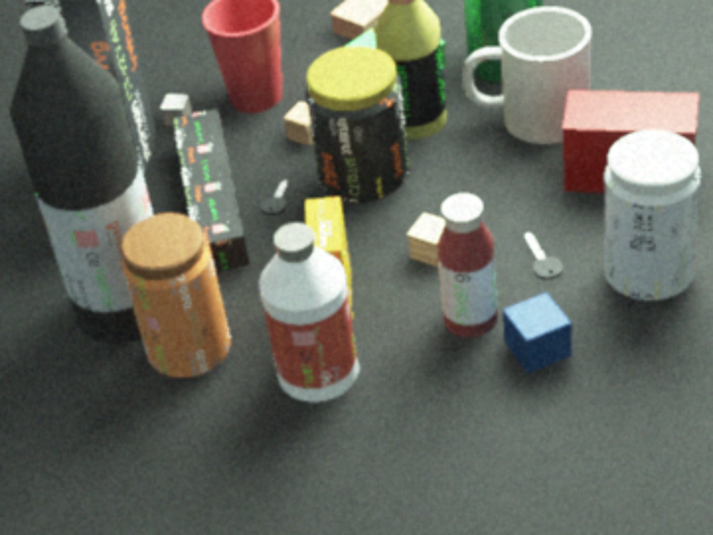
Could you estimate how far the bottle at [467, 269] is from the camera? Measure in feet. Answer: The distance between the lens and the bottle at [467, 269] is 4.0 ft.
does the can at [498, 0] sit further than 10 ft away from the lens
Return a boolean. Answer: false
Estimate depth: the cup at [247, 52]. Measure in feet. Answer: From the viewpoint of this photo, the cup at [247, 52] is 4.8 ft away.
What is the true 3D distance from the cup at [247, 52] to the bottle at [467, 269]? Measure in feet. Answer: As the crow flies, the cup at [247, 52] to the bottle at [467, 269] is 1.2 ft.
